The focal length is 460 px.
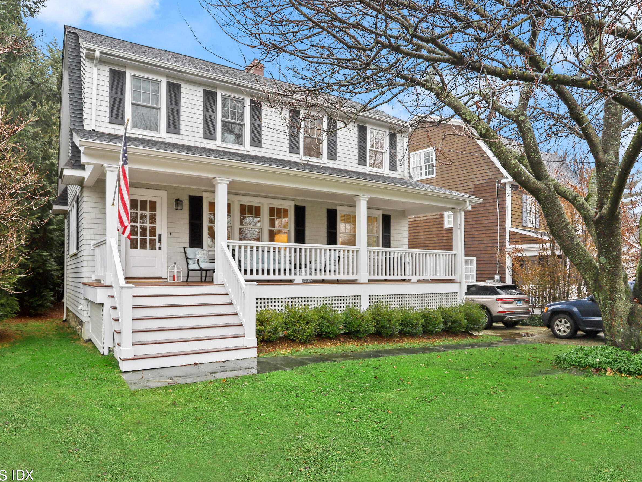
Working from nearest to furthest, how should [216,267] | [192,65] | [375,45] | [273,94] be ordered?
[375,45] → [273,94] → [216,267] → [192,65]

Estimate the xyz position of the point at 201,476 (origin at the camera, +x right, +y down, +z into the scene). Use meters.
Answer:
(-0.95, 1.87, 3.66)

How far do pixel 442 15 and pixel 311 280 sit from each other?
308 inches

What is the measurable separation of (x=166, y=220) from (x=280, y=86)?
5.28 metres

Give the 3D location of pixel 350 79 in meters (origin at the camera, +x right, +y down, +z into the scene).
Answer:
(0.38, -2.12, 6.07)

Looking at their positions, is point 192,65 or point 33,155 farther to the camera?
point 33,155

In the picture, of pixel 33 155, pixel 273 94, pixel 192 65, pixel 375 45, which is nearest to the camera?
pixel 375 45

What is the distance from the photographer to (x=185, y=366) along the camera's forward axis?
23.9 feet

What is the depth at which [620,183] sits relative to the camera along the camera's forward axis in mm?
6436

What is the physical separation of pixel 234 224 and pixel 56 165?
473 inches

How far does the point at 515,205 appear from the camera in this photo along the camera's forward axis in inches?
728

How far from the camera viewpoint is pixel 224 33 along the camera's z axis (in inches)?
231

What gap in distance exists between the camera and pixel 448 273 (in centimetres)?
1356

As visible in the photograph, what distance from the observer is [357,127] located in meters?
15.4

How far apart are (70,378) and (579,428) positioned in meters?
6.56

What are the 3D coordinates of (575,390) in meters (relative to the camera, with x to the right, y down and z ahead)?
(3.38, 1.98, 6.06)

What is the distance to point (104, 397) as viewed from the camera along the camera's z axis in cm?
568

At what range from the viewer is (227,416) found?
499 cm

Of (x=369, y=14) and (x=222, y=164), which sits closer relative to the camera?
(x=369, y=14)

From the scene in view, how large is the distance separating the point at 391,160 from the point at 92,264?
10048mm

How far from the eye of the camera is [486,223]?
19108 millimetres

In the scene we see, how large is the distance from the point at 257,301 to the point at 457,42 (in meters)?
6.52

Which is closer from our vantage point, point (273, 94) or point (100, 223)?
point (273, 94)
